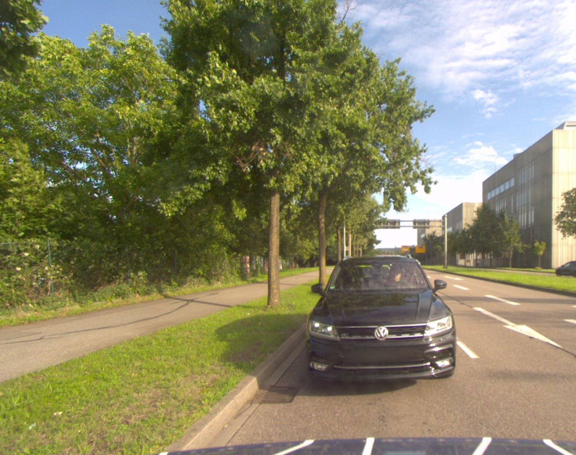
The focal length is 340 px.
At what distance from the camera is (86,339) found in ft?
25.6

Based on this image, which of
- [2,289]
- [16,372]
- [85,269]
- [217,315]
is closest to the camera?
[16,372]

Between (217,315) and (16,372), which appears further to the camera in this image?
(217,315)

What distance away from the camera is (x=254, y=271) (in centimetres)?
2712

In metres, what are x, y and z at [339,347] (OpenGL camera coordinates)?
(0.56, -1.29, -3.59)

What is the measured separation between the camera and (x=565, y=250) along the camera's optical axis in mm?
48190

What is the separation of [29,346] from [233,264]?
1541cm

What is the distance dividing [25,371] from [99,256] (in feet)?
21.6

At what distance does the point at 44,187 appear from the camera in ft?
44.3

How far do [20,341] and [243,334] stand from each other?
3.99 meters

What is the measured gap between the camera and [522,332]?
6224 millimetres

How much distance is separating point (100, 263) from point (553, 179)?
6330 centimetres

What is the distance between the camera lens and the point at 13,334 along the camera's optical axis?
8549 millimetres

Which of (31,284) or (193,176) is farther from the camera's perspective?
(31,284)

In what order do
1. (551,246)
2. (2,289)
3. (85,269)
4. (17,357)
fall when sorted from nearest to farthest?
1. (17,357)
2. (2,289)
3. (85,269)
4. (551,246)

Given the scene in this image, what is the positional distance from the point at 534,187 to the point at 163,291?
66.8 meters

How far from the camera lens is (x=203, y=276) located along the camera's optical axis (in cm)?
1713

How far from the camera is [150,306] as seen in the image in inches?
483

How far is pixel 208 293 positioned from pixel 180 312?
218 inches

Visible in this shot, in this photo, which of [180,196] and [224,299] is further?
[224,299]

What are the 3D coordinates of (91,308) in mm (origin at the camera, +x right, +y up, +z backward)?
(-5288, -2365, -11115)

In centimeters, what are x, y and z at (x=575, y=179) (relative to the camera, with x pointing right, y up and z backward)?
(4743, 848, -4896)

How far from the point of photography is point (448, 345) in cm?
351
